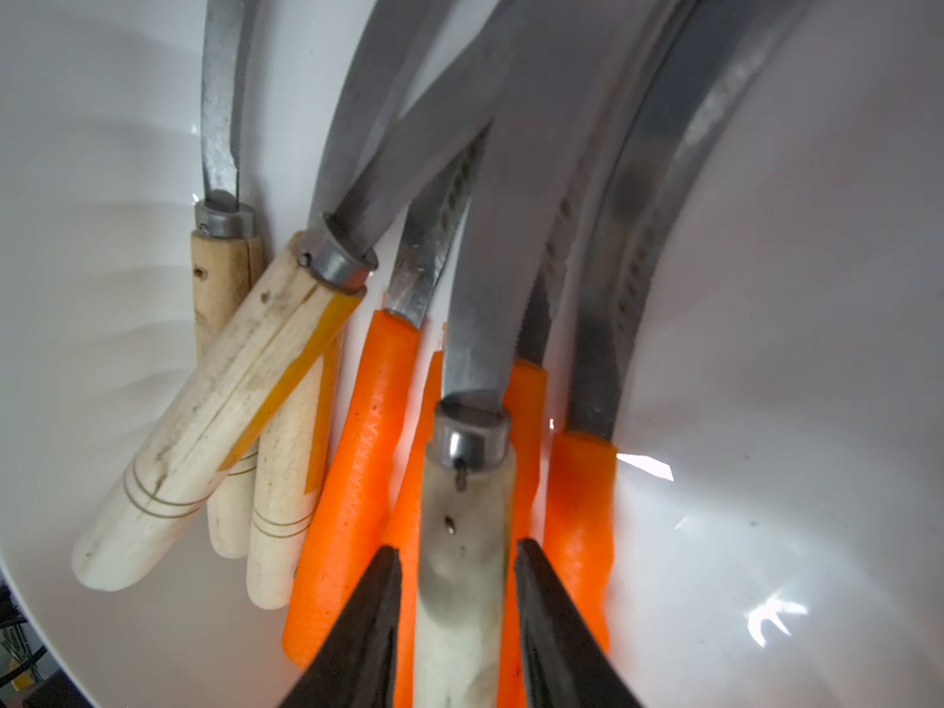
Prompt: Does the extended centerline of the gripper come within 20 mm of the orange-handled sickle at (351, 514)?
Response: Nope

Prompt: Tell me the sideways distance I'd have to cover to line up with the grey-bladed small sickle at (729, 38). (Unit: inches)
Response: About 2 in to the right, I think.

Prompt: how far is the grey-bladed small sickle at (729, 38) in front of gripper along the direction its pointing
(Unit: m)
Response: The grey-bladed small sickle at (729, 38) is 0.02 m ahead.

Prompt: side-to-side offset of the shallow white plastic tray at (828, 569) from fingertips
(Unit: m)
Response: Around 0.08 m to the right.

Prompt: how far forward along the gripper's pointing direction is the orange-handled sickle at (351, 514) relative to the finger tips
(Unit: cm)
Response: Around 3 cm forward.

